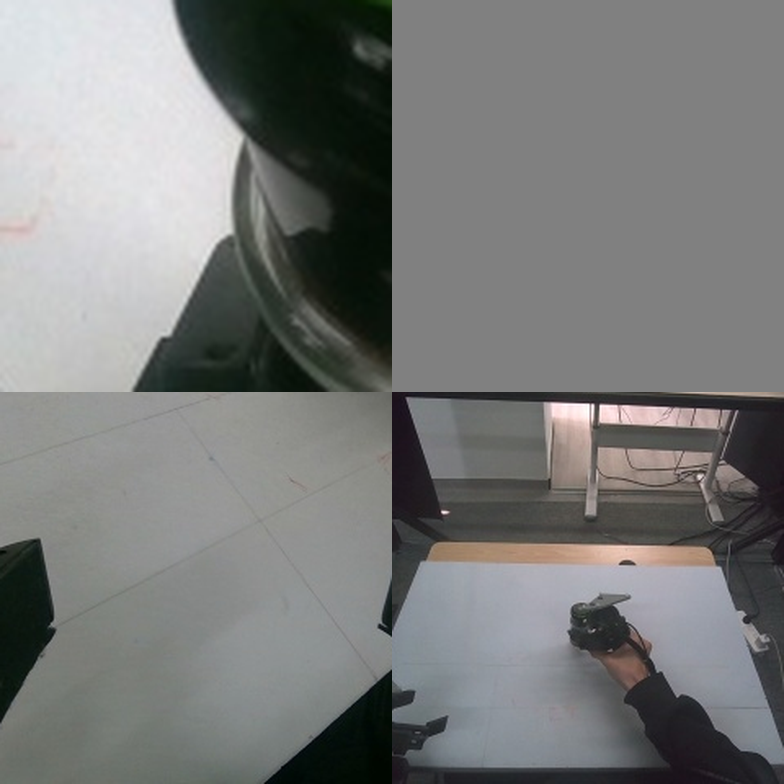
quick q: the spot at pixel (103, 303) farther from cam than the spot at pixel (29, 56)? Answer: no
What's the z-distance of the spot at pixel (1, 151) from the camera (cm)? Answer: approx. 21 cm
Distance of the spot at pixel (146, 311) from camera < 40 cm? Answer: yes
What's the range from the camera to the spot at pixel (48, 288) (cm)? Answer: approx. 19 cm
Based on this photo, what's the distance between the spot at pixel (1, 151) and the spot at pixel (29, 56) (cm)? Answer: approx. 3 cm
